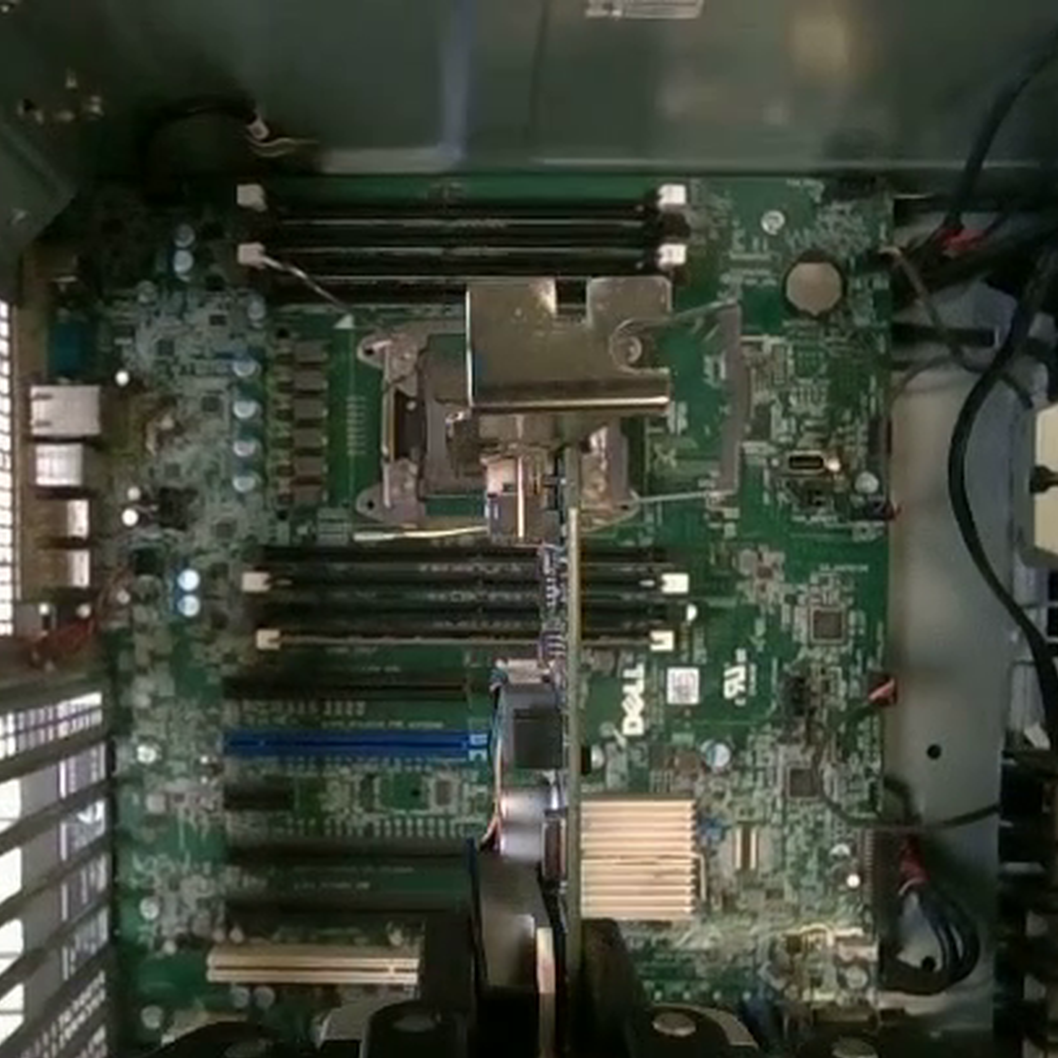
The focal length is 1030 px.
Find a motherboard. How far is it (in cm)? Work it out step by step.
Pixel: (327, 613)
Edge pixels: (100, 614), (884, 577)
Span in pixels = sqrt((884 - 100)^2 + (614 - 577)^2) = 785 px
True span: about 28.6 cm
Distance = focal length * true span / span in pixels = 1030 * 28.6 / 785 = 37.5 cm
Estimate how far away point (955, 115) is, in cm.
32.3
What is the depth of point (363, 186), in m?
0.368
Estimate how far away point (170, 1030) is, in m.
0.381
